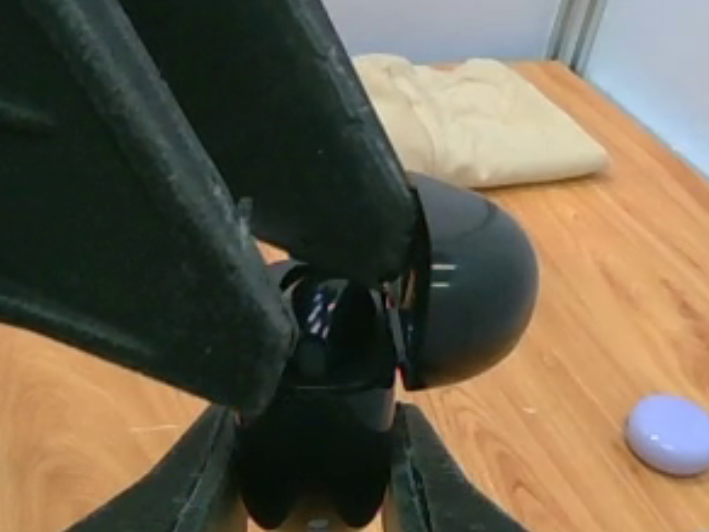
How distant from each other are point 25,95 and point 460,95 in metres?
0.694

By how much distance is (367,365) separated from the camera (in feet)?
0.376

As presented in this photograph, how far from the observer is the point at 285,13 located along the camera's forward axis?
0.126 m

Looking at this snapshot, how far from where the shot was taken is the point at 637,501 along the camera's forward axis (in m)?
0.471

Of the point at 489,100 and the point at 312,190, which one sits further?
the point at 489,100

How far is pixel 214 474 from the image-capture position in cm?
11.1

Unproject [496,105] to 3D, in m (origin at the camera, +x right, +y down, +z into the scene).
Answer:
(0.115, -0.129, 0.769)

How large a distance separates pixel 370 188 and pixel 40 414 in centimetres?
37.4

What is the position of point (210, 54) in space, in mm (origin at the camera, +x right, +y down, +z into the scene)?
(-20, -29, 130)

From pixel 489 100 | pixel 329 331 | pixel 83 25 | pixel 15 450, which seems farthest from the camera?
pixel 489 100

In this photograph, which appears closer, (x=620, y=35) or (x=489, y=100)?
(x=489, y=100)

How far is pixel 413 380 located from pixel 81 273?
4.1 cm

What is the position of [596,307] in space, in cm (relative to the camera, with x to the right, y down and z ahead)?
(15.5, 2.7, 60.5)

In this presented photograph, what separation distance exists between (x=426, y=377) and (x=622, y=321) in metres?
0.509

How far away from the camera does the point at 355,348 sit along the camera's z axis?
4.56 inches

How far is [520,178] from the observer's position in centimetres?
70.7

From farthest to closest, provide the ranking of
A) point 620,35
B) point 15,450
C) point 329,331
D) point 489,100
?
point 620,35, point 489,100, point 15,450, point 329,331

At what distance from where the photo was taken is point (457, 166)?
2.227ft

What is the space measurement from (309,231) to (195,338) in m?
0.036

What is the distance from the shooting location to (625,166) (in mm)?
775

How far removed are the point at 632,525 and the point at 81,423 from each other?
273 millimetres

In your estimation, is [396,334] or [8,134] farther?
[396,334]

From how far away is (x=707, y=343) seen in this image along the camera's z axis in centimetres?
59.1
